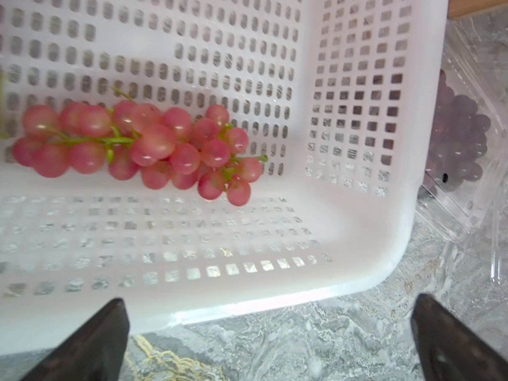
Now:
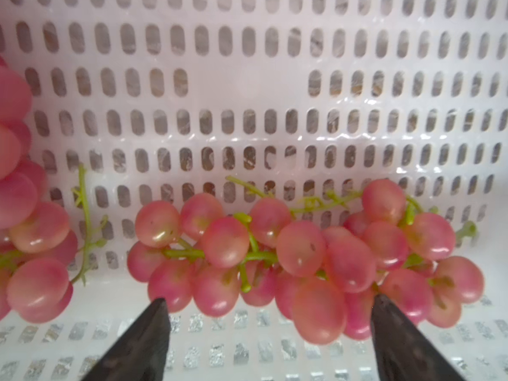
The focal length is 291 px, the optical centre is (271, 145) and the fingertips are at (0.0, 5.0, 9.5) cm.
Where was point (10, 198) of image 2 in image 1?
out of view
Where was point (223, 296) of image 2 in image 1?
[92, 158]
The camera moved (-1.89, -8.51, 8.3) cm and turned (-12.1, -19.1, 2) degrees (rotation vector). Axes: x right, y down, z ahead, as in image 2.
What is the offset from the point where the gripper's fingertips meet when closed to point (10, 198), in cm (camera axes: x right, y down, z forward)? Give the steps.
Match in image 1: out of view, so can't triangulate
Depth ≈ 9.6 cm
Right of the camera = (x - centre x) · depth / focal length = (10 - 271) · 9.6 / 291 = -8.6 cm
Down from the camera = (y - centre y) · depth / focal length = (198 - 145) · 9.6 / 291 = 1.7 cm
Offset = (right, down, depth) - fingertips = (-8.6, 1.7, 9.6) - (0.0, 5.0, 9.5) = (-8.6, -3.3, 0.1) cm
Between the fingers? no
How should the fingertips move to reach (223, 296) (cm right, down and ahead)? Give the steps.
Match in image 1: (92, 158)
Lens distortion: small
With the camera's turn undone = (92, 158) rotated by (12.1, 19.1, -2) degrees = (205, 102)
Shift in y = 102 - 296 = -194 px
Pixels from centre = 102 - 145 = -43 px
Depth = (focal length · move down - pixels from centre · move ahead) / shift = (291 · (-8.51) - (-43) · 8.3) / (-194) = (-2476.41 - (-356.9)) / (-194) = -2119.51 / (-194) = 10.9 cm
Right of the camera ≈ -1.8 cm
Down from the camera ≈ 5.3 cm
Offset = (right, down, depth) - fingertips = (-1.8, 5.3, 10.9) - (0.0, 5.0, 9.5) = (-1.8, 0.3, 1.4) cm
Between the fingers? maybe
